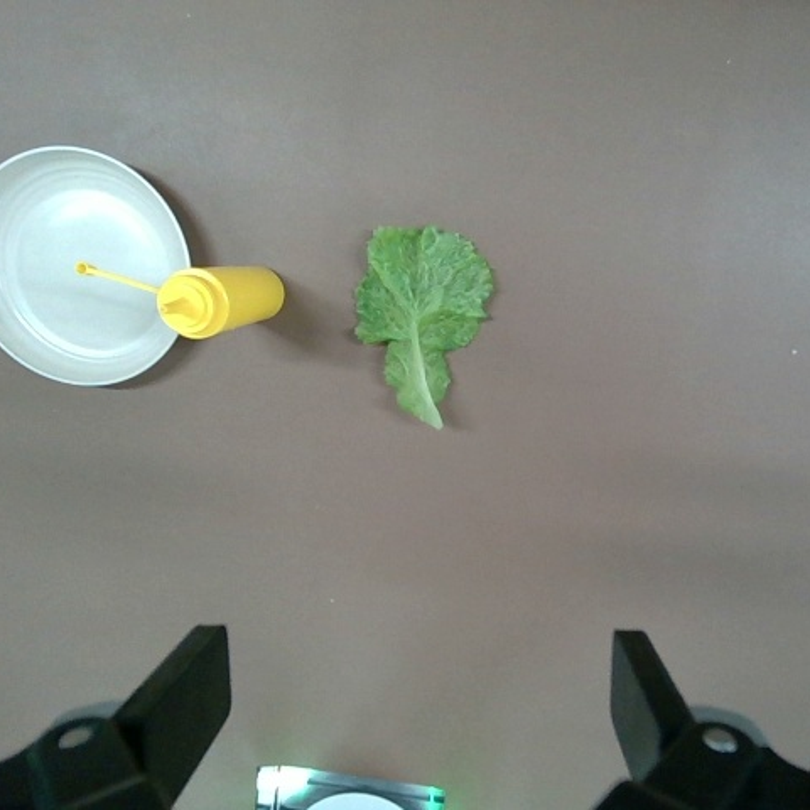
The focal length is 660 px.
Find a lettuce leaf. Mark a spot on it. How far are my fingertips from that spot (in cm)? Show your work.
Where the fingertips would meet: pixel (426, 645), depth ≈ 16.4 cm
Lettuce leaf: pixel (426, 286), depth ≈ 56.1 cm
Forward = object depth - fingertip depth = 56.1 - 16.4 = 39.7 cm
Right of the fingertips ≈ -2.7 cm
Down from the fingertips ≈ -16.4 cm
Total distance = √(forward² + right² + down²) = √(39.7² + (-2.7)² + (-16.4)²) = 43.0 cm
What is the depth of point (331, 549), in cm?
62.5
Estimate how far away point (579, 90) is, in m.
0.537
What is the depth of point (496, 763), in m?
0.670
